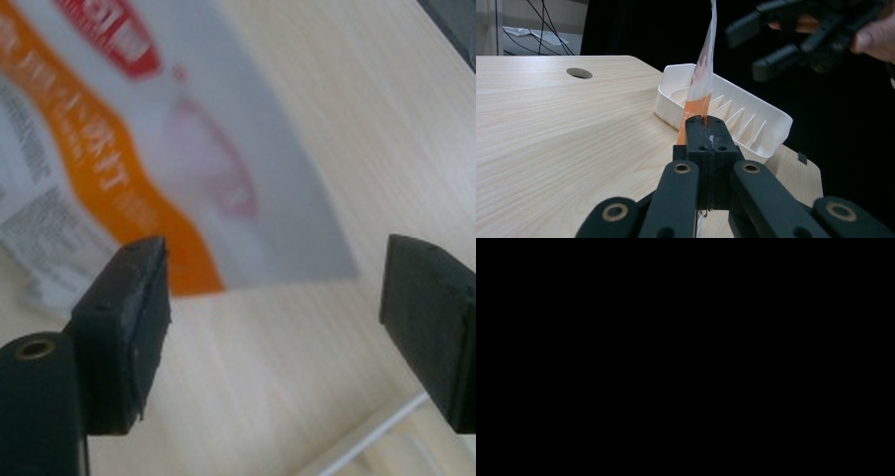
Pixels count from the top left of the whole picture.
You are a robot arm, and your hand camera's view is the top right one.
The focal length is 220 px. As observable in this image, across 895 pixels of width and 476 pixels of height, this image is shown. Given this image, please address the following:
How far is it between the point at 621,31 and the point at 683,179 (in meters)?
1.286

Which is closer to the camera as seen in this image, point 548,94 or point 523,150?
point 523,150

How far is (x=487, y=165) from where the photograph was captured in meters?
0.209

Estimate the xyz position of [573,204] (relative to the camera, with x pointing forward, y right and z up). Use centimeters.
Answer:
(20.8, -10.9, -8.3)

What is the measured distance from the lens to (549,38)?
144.5 cm

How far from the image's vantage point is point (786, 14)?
234mm

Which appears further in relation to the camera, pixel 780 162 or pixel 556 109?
pixel 780 162

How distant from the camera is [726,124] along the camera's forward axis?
39.5cm

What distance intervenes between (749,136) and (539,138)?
0.334m

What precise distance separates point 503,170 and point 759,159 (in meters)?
0.315

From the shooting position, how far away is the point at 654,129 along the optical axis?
1.218ft

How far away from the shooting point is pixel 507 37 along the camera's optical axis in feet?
4.260

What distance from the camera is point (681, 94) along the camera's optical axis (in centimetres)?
39.5

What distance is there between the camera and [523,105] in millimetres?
298

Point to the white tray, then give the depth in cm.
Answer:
(752, 123), 42.8 cm

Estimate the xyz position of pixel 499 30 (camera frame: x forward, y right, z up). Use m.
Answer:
(1.155, -1.010, 0.481)

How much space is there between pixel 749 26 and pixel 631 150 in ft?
0.717

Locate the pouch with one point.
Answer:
[703, 84]

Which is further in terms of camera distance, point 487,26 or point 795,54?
point 487,26
